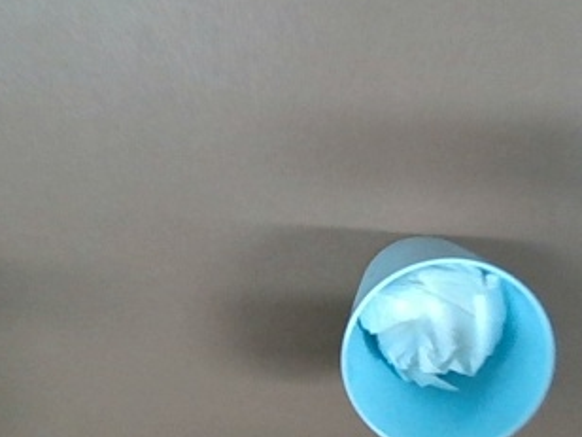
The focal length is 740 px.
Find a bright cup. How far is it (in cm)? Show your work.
Position in the image: (420, 419)
Edge pixels: (353, 308), (540, 402)
Size in pixels = sqrt((540 - 353)^2 + (402 - 308)^2) = 209 px
Real size ≈ 8.5 cm
Distance from the camera = focal length * real size / size in pixels = 740 * 8.5 / 209 = 30.1 cm
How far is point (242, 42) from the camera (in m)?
0.322
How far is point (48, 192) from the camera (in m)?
0.338
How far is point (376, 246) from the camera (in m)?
0.343
